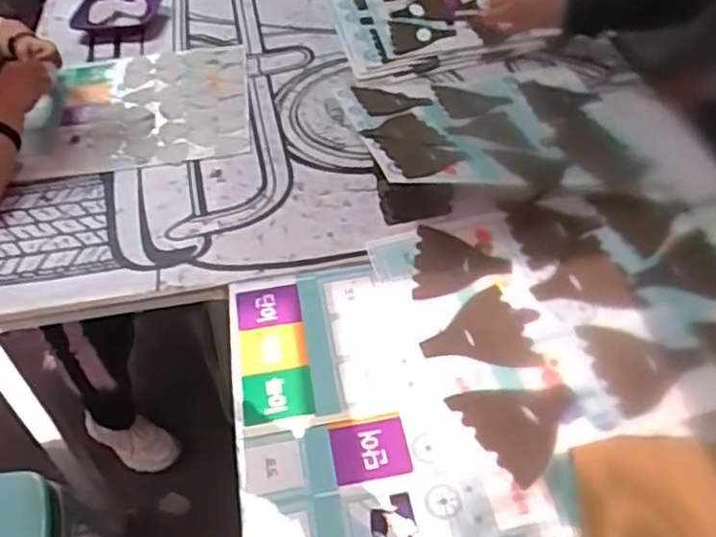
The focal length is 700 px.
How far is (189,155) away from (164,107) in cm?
19.6

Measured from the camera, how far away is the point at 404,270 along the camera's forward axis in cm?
98.4

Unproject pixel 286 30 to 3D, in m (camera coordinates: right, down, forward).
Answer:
(-0.168, -0.556, 1.613)

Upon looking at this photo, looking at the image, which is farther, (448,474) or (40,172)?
(40,172)

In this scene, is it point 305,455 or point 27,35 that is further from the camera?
point 27,35

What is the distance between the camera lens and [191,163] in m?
1.236

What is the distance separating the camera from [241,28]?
5.378 ft

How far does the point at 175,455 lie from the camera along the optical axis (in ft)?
5.334

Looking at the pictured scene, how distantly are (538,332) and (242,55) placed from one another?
0.999 meters

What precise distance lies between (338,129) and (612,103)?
59.2 cm

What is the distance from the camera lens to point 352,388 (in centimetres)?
84.6

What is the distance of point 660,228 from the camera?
3.391ft

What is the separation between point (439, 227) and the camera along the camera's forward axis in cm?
107.9

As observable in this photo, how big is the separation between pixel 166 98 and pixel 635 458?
1.122 m

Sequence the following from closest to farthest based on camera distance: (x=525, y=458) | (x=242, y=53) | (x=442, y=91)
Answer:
(x=525, y=458) < (x=442, y=91) < (x=242, y=53)

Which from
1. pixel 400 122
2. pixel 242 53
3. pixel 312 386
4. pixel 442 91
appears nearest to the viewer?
pixel 312 386

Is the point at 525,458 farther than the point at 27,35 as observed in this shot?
No

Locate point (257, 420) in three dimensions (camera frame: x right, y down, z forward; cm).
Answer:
(-11.9, 17.9, 82.7)

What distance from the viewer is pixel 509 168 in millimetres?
1112

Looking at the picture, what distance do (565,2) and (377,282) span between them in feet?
2.411

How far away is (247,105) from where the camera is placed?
1395 millimetres

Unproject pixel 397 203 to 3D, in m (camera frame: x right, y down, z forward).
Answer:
(0.059, -0.098, 1.049)

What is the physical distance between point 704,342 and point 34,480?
1.037 metres
